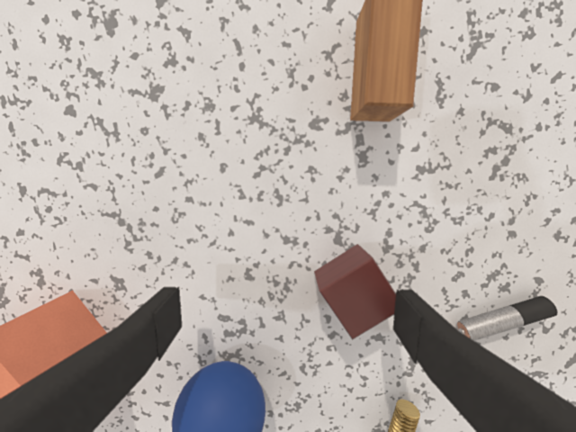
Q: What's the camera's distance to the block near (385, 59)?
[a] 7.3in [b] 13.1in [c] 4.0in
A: [c] 4.0in
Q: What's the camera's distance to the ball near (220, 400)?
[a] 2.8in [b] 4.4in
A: [b] 4.4in
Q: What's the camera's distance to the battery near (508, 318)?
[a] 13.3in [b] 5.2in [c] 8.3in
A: [b] 5.2in
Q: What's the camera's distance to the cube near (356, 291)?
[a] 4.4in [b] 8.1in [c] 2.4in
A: [a] 4.4in
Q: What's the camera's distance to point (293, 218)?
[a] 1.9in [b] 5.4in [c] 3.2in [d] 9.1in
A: [b] 5.4in
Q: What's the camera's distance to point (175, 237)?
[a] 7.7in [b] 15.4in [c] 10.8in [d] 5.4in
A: [d] 5.4in
